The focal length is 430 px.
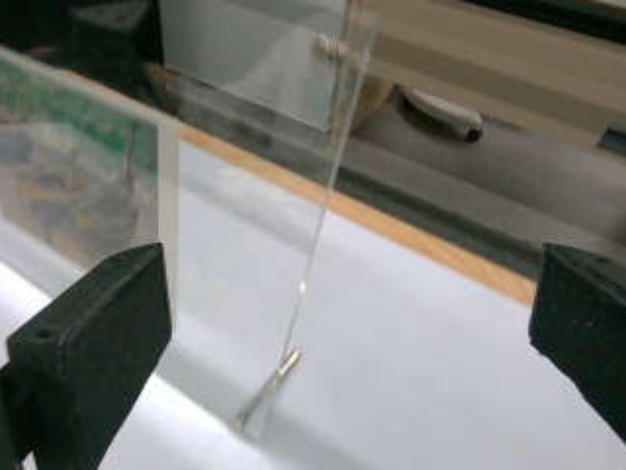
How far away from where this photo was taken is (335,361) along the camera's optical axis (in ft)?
1.01

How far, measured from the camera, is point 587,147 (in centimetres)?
117.0

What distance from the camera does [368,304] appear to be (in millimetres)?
349

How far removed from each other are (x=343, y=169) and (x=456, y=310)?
3.945 feet

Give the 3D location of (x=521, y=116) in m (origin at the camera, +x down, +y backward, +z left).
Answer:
(-0.341, -1.216, -0.600)

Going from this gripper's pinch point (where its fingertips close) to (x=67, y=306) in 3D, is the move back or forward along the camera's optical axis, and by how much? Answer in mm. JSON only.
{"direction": "back", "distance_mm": 43}

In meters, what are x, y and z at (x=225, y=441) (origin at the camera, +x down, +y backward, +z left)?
(0.126, -0.259, 0.053)

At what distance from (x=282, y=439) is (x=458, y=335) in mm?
159

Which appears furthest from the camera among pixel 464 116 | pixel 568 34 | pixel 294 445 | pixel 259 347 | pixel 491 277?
pixel 464 116

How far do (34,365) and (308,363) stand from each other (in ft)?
0.84

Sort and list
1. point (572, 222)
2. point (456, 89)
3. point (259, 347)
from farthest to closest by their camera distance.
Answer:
point (572, 222) → point (456, 89) → point (259, 347)

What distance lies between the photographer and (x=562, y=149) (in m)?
1.79

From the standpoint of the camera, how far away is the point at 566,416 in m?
0.30

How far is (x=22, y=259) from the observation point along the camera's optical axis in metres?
0.34

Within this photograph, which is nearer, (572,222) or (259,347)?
(259,347)

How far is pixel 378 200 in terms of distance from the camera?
1412 millimetres

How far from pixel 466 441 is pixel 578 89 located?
3.747 ft

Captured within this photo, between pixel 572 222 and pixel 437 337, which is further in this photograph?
pixel 572 222

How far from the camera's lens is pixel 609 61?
40.82 inches

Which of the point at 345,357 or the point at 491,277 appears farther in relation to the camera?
the point at 491,277

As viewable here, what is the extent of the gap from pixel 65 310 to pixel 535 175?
5.915 ft

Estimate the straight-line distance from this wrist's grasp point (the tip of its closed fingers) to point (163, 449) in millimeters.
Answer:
209

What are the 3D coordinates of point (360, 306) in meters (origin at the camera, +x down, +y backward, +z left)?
(0.058, -0.346, -0.039)

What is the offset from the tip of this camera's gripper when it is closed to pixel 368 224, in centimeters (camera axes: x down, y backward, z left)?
(-1.7, -31.7, -4.7)

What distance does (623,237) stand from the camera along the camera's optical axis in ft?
4.62

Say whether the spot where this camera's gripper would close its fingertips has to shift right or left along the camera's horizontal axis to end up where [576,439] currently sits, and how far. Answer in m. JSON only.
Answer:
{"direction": "right", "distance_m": 0.170}

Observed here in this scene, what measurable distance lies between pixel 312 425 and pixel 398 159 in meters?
1.42
